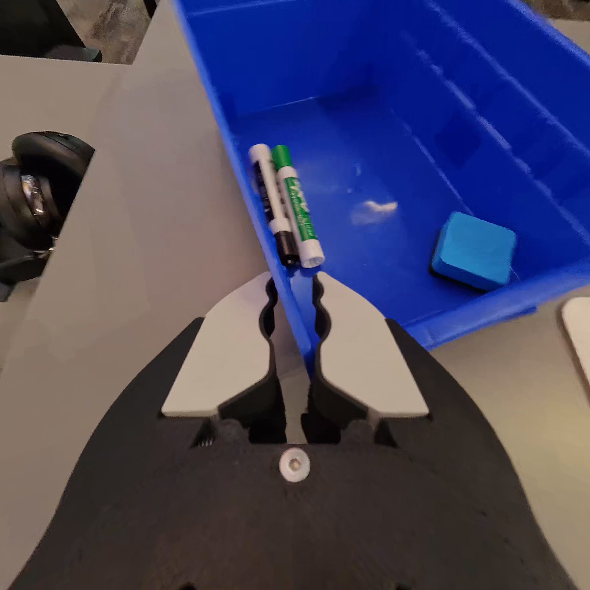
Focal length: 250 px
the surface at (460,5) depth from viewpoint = 18cm
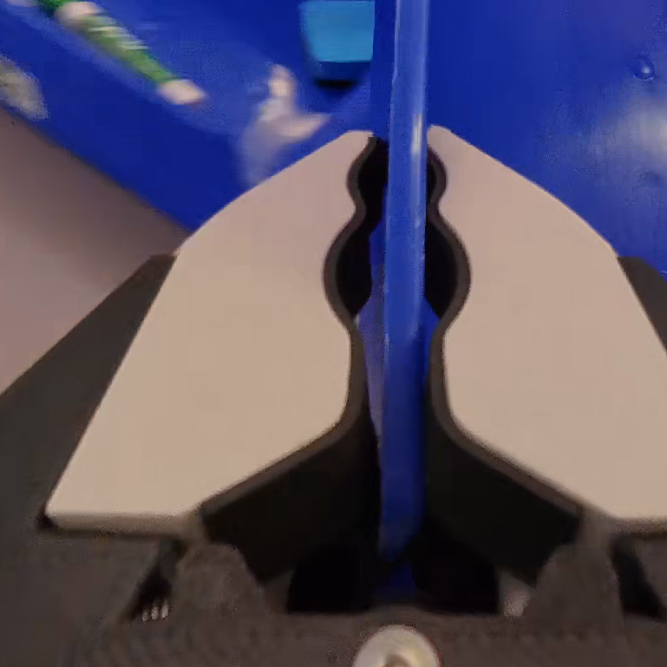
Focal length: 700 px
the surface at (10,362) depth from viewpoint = 30cm
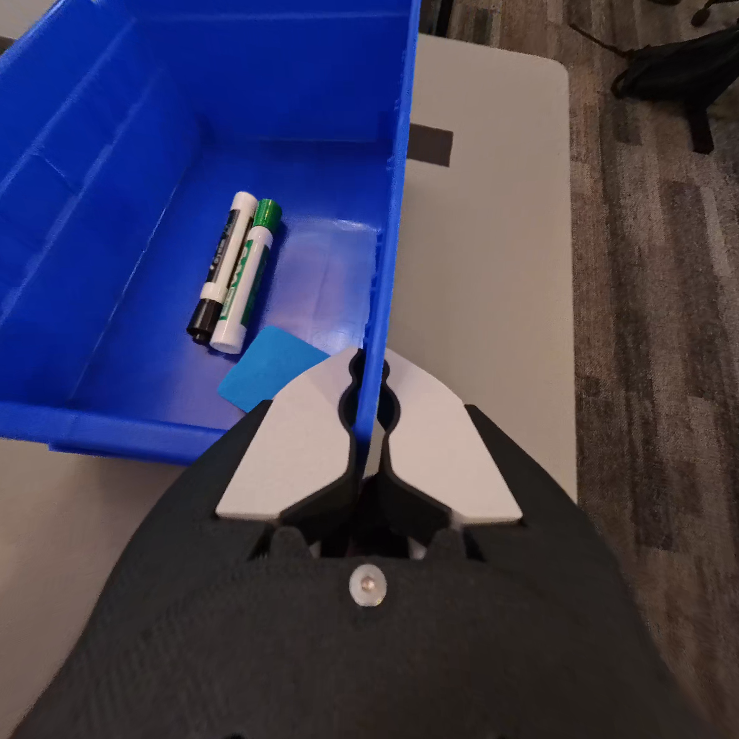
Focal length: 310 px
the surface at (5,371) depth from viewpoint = 17cm
